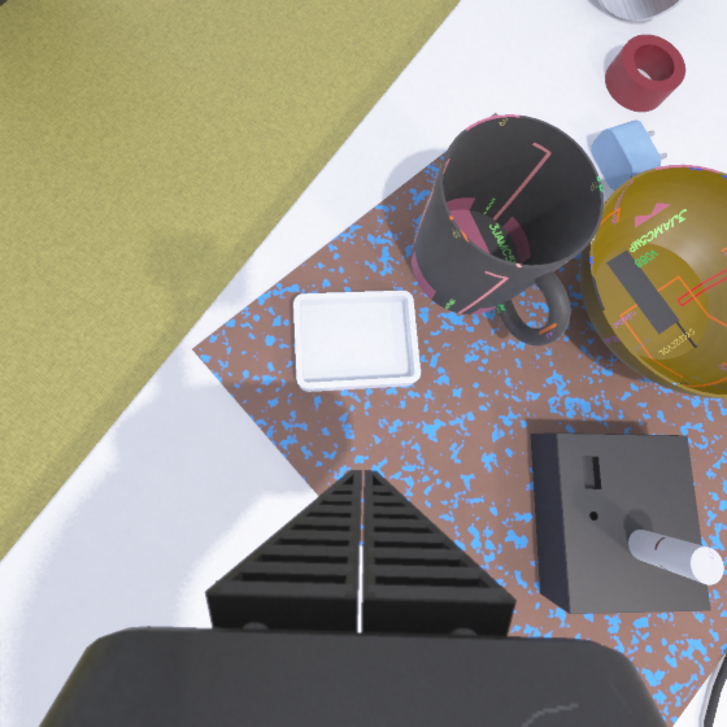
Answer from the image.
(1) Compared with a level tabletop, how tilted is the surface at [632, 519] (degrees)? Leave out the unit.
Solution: 0
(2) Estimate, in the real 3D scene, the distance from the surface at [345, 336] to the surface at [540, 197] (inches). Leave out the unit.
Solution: 6
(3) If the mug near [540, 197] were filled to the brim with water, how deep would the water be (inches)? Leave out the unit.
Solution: 3
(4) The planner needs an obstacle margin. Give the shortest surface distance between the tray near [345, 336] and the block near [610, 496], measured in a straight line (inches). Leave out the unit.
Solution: 3
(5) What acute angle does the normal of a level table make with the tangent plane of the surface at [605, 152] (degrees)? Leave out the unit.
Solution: 0
